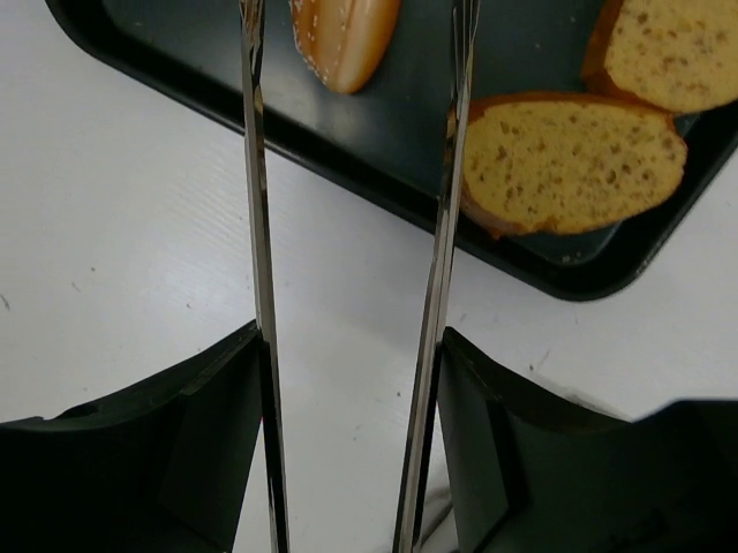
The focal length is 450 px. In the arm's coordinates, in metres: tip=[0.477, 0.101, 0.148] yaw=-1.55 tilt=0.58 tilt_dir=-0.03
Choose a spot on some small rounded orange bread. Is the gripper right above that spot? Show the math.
Small rounded orange bread: pixel (559, 161)
Going straight down, the gripper lands at: (354, 246)
Offset right in the image ≈ 0.103 m
Offset up in the image ≈ 0.050 m
Image right, in the arm's axes = (cos(yaw), sin(yaw)) = (cos(-1.55), sin(-1.55)) = (0.021, -1.000)
Image up, in the arm's axes = (-sin(yaw), cos(yaw)) = (1.000, 0.021)
Move = offset right × image right + offset up × image up = 0.103 × (0.021, -1.000) + 0.050 × (1.000, 0.021) = (0.052, -0.102) m
New position = tip + move = (0.477, 0.101) + (0.052, -0.102) = (0.529, -0.001) m
Distance to move = √(0.052² + (-0.102)²) = 0.114 m
Lined up (within 0.02 m)? 0.114 ≥ 0.02, so no
